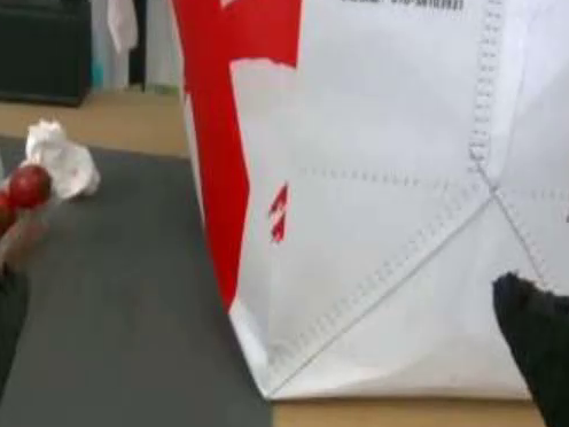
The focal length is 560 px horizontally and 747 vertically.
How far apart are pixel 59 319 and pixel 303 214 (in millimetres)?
165

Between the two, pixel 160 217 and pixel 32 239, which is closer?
pixel 32 239

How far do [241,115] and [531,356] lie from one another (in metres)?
0.200

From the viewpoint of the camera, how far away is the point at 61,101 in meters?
0.736

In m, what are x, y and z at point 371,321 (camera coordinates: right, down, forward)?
(0.044, 0.042, 0.294)

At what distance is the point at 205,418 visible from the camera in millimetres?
280

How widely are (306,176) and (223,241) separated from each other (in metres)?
0.060

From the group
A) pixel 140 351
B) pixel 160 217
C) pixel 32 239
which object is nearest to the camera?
pixel 140 351

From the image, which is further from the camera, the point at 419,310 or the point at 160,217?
the point at 160,217

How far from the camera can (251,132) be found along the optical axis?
0.289m

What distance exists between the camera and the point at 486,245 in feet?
0.960

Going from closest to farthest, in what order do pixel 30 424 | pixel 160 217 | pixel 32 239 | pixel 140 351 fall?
pixel 30 424
pixel 140 351
pixel 32 239
pixel 160 217

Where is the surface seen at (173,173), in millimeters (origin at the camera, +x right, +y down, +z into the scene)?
(-114, -30, 570)

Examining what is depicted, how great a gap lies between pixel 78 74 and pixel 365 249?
1.879ft

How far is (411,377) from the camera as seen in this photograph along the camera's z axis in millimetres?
300

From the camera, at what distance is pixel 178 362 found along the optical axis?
1.032 ft

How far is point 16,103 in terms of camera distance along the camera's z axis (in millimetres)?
720

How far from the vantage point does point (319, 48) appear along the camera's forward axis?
281mm

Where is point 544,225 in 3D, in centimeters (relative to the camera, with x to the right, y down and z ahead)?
(12.8, 0.6, 29.6)

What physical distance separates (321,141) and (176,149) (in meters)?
0.411

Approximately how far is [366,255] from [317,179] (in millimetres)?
38

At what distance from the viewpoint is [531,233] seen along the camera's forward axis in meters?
0.295
